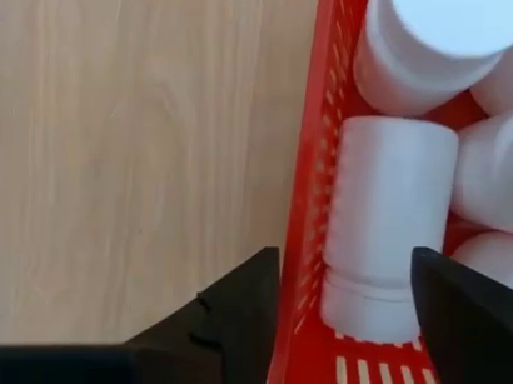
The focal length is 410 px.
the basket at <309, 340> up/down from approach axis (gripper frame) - 0.032 m down
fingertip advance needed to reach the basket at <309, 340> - 0.007 m
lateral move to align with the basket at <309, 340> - 0.009 m left
